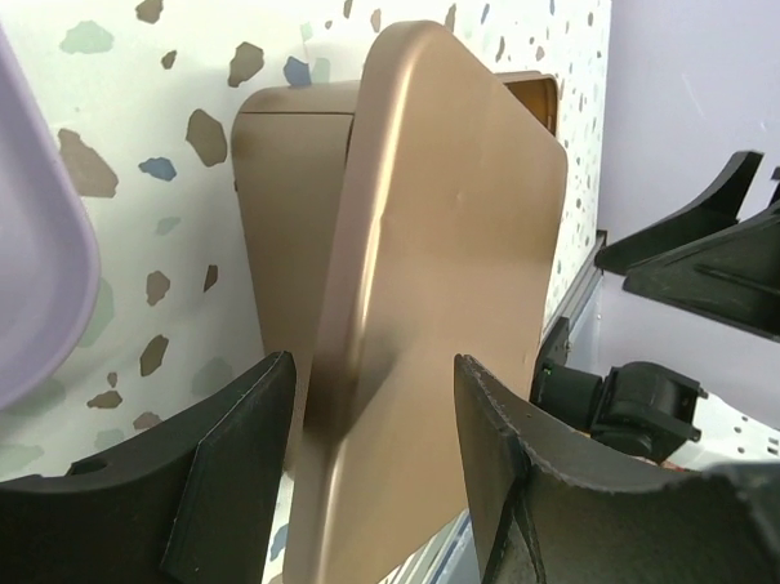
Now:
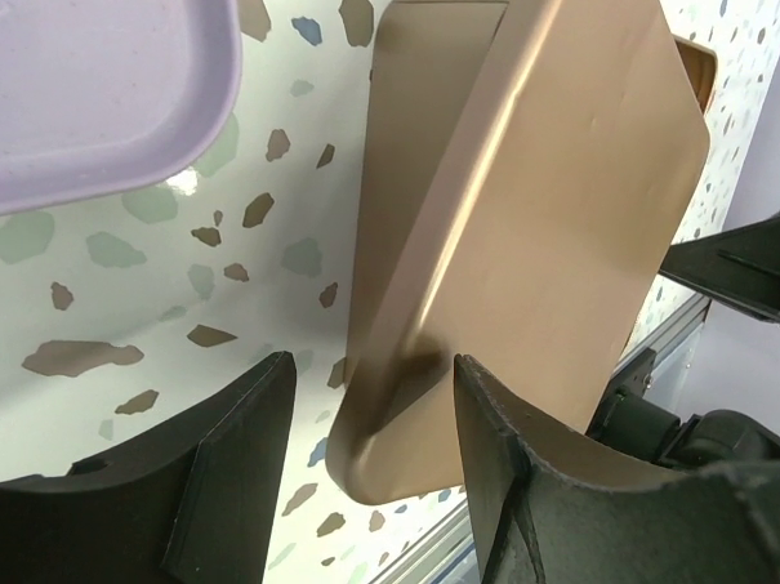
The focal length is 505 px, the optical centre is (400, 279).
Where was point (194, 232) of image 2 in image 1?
[90, 403]
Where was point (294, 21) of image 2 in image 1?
[142, 165]
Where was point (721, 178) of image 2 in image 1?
[587, 149]
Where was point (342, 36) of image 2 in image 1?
[196, 162]
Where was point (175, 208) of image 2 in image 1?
[63, 389]
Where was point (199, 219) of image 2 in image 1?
[92, 389]
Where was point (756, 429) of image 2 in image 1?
[666, 377]
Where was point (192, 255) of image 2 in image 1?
[94, 425]
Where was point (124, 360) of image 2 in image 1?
hidden
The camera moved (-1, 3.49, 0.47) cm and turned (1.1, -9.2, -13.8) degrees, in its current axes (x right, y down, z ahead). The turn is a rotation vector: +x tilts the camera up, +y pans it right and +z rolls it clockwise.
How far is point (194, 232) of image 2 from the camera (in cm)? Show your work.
Same point in image 1: (90, 403)
Lens distortion: small
Without the rotation = (90, 403) rotated by (-1.1, 9.2, 13.8) degrees = (172, 340)
Parallax in y = 340 − 232 = 108 px
Pixels from centre = 340 − 279 = 61 px
Depth = (focal length × move down − pixels from centre × move ahead) / parallax = (505 × 3.49 − 61 × 0.47) / 108 = (1762.45 − 28.67) / 108 = 1733.78 / 108 = 16.1 cm
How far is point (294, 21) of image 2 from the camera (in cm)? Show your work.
Same point in image 1: (142, 165)
Lens distortion: small
Without the rotation = (142, 165) rotated by (-1.1, 9.2, 13.8) degrees = (268, 137)
Parallax in y = 137 − 21 = 116 px
Pixels from centre = 137 − 279 = -142 px
Depth = (focal length × move down − pixels from centre × move ahead) / parallax = (505 × 3.49 − (-142) × 0.47) / 116 = (1762.45 − (-66.74)) / 116 = 1829.19 / 116 = 15.8 cm
